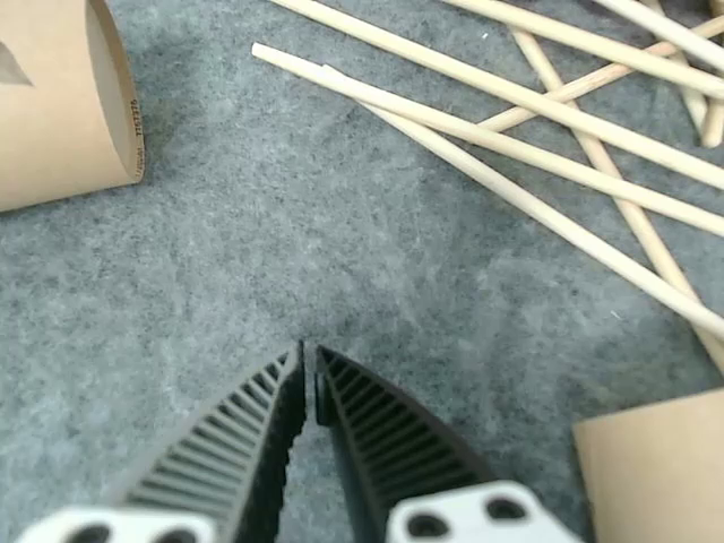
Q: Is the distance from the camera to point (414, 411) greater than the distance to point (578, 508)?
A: Nope.
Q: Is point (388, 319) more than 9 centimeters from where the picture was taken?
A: Yep.
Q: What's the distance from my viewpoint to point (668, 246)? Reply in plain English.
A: It's 15.1 centimeters away.
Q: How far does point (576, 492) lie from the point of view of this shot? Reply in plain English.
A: It's about 13.7 centimeters away.
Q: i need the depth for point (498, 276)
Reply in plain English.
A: I'd say 15.0 centimeters.
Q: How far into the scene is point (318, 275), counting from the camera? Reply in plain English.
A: Looks like 15.1 centimeters.
